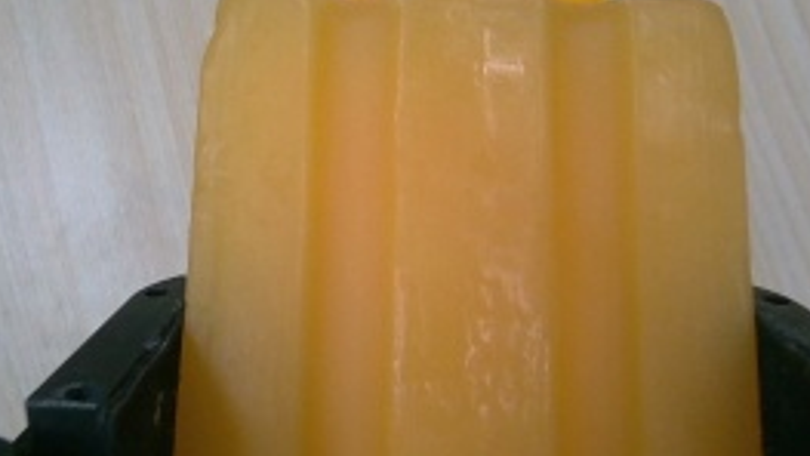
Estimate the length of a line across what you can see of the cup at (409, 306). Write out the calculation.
True span ≈ 6.7 cm
Opposite edges: (186, 306), (749, 306)
Apparent span = 749 - 186 = 563 px
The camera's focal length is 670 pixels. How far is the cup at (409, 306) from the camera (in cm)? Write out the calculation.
Distance = focal length · true span / apparent span = 670 · 6.7 / 563 = 8.0 cm
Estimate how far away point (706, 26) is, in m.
0.084
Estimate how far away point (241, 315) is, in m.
0.078
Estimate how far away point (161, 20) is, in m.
0.230
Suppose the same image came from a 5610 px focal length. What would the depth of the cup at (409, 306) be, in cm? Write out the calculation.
Distance = focal length · true span / apparent span = 5610 · 6.7 / 563 = 66.8 cm
